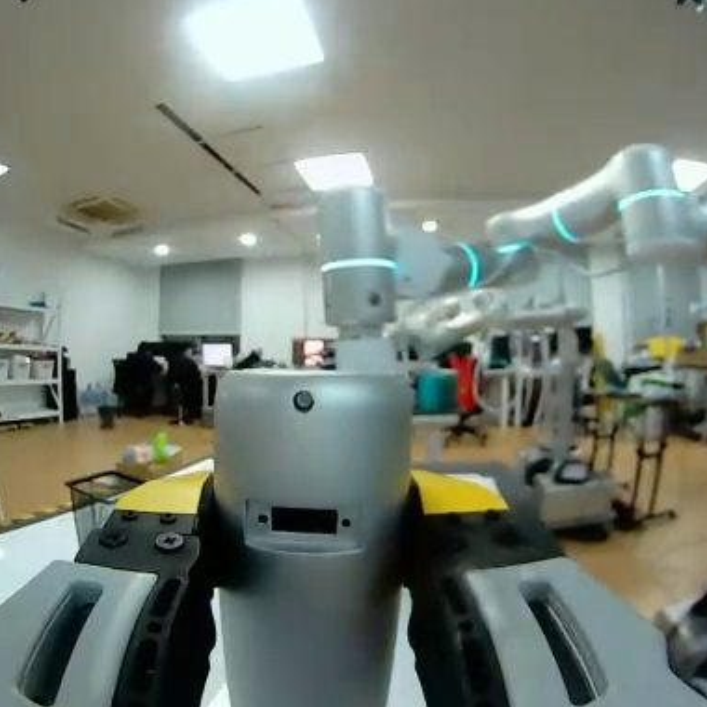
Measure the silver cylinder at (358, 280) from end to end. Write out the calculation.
Real size ≈ 18.9 cm
Endpoints: (354, 188), (361, 333)
Size in pixels = sqrt((361 - 354)^2 + (333 - 188)^2) = 145 px
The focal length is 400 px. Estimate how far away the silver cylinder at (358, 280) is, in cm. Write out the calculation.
Depth = focal length * real size / size in pixels = 400 * 18.9 / 145 = 52.1 cm
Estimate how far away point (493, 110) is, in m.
2.348
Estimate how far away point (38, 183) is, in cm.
306.1
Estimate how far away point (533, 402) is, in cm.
426.8
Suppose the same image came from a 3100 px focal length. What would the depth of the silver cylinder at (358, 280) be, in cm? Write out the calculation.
Depth = focal length * real size / size in pixels = 3100 * 18.9 / 145 = 404.1 cm
